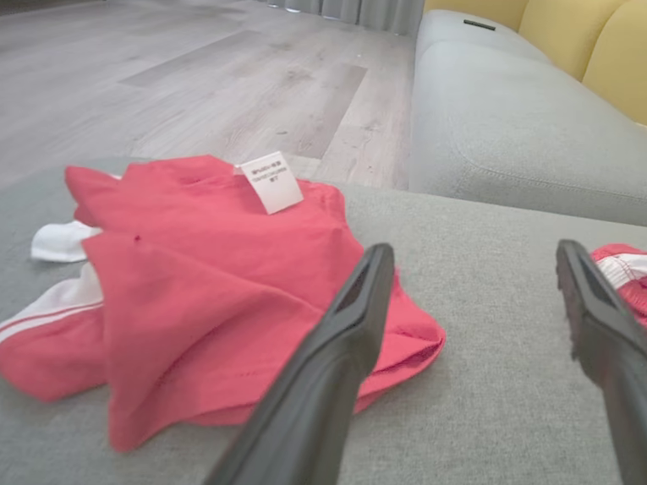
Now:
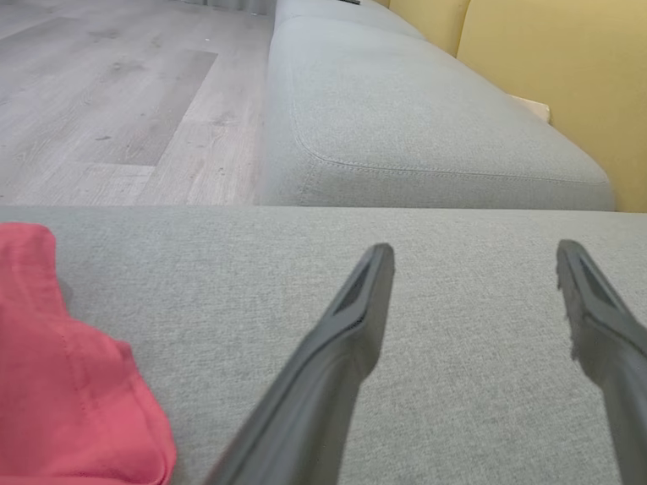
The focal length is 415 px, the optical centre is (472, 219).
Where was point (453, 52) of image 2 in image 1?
[579, 77]
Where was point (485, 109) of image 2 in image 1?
[614, 134]
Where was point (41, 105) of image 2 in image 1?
[238, 101]
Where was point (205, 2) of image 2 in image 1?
[357, 22]
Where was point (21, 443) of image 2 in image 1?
hidden
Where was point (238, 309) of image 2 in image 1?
[450, 261]
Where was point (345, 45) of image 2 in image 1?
[488, 68]
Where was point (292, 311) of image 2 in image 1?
[485, 269]
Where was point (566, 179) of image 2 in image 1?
out of view
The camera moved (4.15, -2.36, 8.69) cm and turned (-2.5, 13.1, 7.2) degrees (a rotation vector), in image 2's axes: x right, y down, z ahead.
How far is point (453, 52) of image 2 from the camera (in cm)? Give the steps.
In image 1: (579, 77)
Lens distortion: small
Corrected for the turn = (579, 77) rotated by (2.5, -13.1, -7.2) degrees = (464, 54)
Disparity in x = 464 − 453 = 11 px
Pixels from centre = 464 − 472 = -8 px
Depth = (focal length × move right − pixels from centre × move ahead) / disparity = (415 × 4.15 − (-8) × 8.69) / 11 = (1722.25 − (-69.52)) / 11 = 1791.77 / 11 = 162.9 cm
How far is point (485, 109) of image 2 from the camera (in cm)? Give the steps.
In image 1: (614, 134)
Lens distortion: small
Corrected for the turn = (614, 134) rotated by (2.5, -13.1, -7.2) degrees = (503, 109)
Disparity in x = 503 − 485 = 18 px
Pixels from centre = 503 − 472 = 31 px
Depth = (focal length × move right − pixels from centre × move ahead) / disparity = (415 × 4.15 − 31 × 8.69) / 18 = (1722.25 − 269.39) / 18 = 1452.86 / 18 = 80.7 cm
